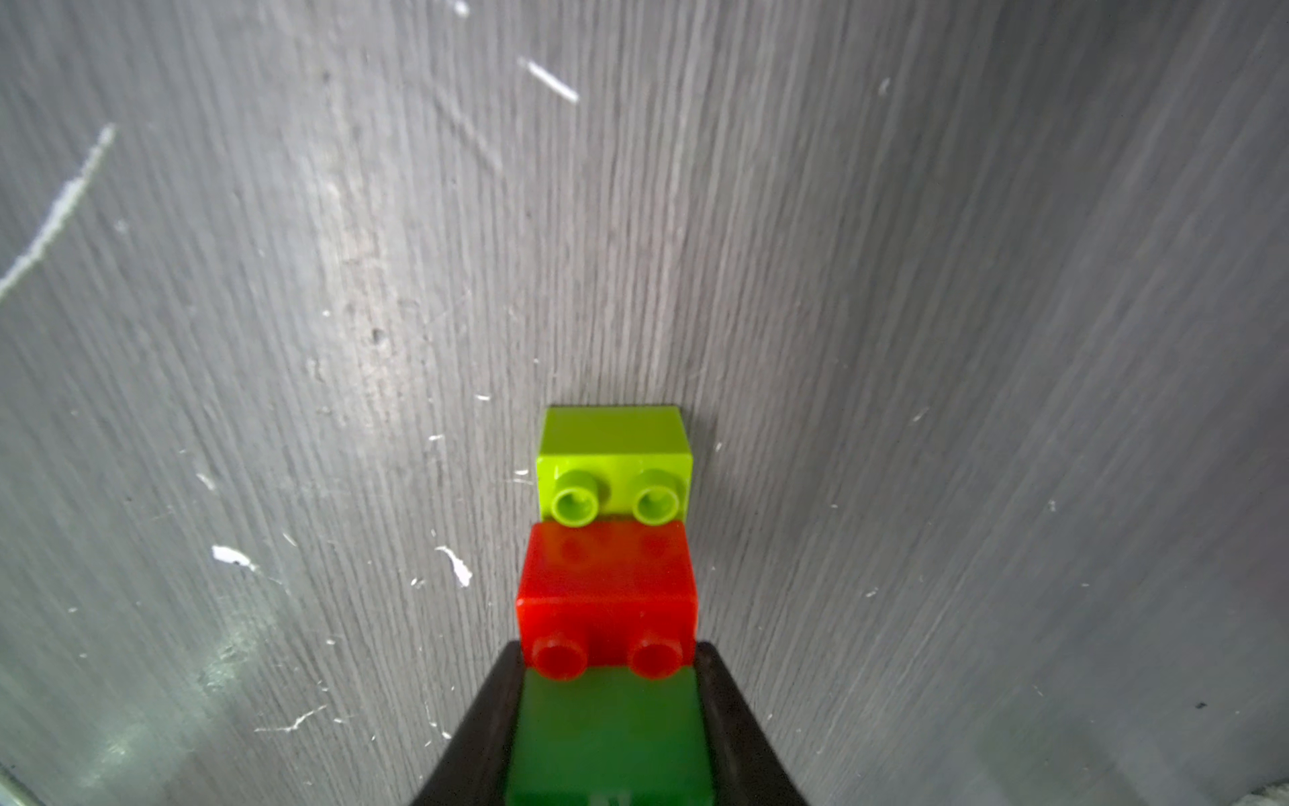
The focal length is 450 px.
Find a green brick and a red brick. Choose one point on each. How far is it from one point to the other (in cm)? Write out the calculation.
Green brick: pixel (609, 740), depth ~ 7.1 cm
Red brick: pixel (605, 592), depth ~ 7.7 cm
Offset across the image ~ 1.9 cm
Depth offset = 7.7 - 7.1 = 0.6 cm
Total distance = sqrt(offset across the image**2 + depth offset**2) = sqrt(1.9**2 + 0.6**2) = 2.0 cm
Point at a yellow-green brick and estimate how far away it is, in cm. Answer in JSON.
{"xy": [612, 446], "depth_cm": 9.0}
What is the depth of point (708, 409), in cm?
10.7
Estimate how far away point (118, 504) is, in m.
0.11
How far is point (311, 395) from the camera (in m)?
0.10
